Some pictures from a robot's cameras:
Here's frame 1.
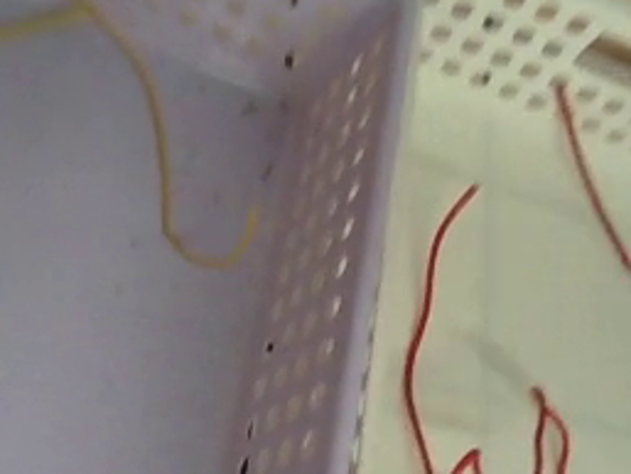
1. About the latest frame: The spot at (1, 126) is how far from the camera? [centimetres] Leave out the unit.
34.8
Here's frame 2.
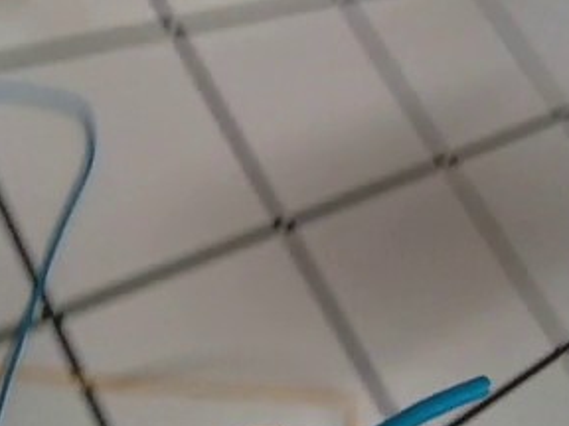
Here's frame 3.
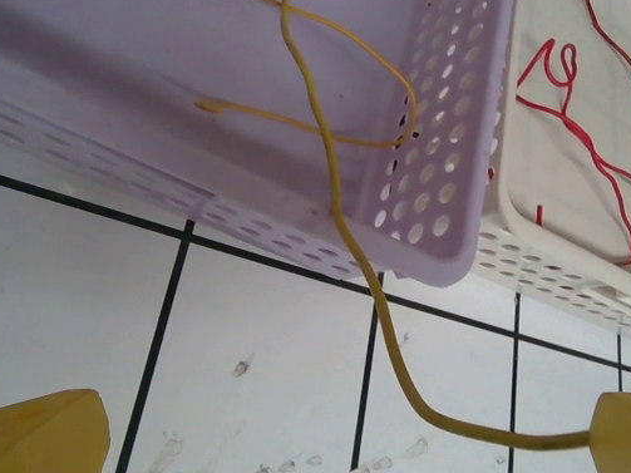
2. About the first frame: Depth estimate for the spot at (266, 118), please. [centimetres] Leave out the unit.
40.0
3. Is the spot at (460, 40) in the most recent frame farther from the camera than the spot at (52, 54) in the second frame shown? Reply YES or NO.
NO
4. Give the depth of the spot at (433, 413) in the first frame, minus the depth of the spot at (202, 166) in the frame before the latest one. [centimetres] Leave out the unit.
7.0
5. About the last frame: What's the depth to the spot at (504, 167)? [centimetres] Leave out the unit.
19.7
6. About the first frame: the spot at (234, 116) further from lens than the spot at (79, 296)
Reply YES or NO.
YES
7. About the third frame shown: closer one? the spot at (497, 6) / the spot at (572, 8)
spot at (497, 6)
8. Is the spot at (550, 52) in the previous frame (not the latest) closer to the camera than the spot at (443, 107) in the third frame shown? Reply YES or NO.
NO
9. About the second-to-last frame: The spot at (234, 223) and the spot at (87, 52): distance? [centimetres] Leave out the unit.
9.1
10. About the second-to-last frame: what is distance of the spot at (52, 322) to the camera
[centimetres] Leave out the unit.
25.8
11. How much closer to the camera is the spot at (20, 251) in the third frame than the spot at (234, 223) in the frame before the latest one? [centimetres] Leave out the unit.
11.7
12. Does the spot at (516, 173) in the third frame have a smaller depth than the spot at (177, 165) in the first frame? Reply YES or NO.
YES
